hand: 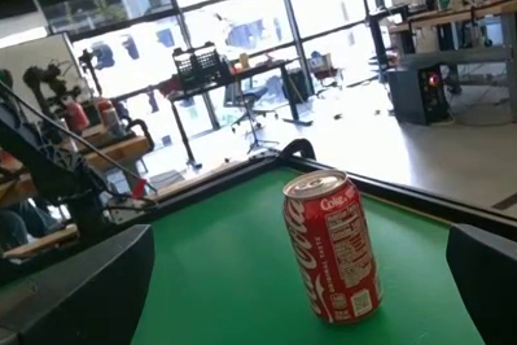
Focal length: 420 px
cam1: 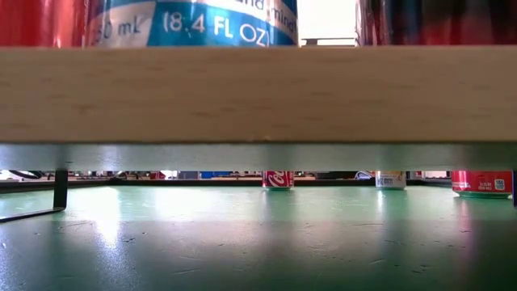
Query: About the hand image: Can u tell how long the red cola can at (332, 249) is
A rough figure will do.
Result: approximately 5 inches
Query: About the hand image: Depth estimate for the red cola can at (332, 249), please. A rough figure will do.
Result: approximately 13 inches
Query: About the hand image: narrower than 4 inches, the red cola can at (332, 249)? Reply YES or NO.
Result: YES
